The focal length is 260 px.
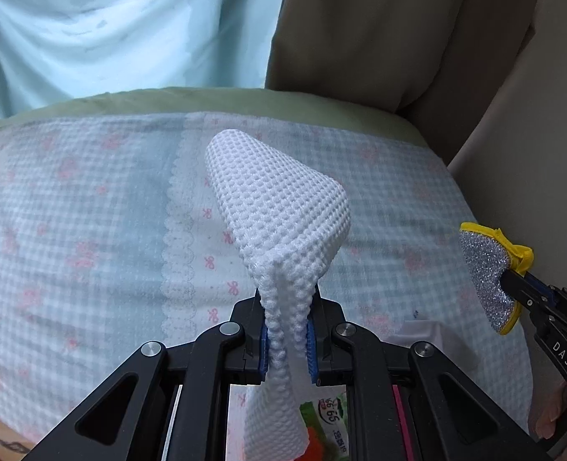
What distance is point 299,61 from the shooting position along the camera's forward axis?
471 mm

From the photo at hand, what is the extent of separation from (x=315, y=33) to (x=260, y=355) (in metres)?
0.548

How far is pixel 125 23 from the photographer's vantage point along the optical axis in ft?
1.372

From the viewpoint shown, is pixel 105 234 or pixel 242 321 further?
pixel 105 234

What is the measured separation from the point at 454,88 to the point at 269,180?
25.37 inches

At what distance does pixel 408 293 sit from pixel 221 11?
754 millimetres

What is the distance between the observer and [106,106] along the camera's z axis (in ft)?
1.258

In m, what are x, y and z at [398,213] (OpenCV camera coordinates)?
(0.176, -0.025, 0.365)

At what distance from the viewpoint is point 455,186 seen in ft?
1.423

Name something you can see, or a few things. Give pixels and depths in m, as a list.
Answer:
- green packet [330,423]: 0.199 m
- white waffle-weave cloth [278,205]: 0.108 m
- pale blue gingham cover [78,226]: 0.261 m

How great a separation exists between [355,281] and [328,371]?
243 millimetres

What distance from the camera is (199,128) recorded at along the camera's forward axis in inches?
15.03

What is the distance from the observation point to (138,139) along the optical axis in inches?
13.78

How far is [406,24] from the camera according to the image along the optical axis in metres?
0.345

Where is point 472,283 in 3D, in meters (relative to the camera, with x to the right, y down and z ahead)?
(0.300, 0.089, 0.324)

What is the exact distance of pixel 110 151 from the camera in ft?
1.078

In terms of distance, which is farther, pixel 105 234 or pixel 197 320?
pixel 105 234

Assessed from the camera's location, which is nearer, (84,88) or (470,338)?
(470,338)
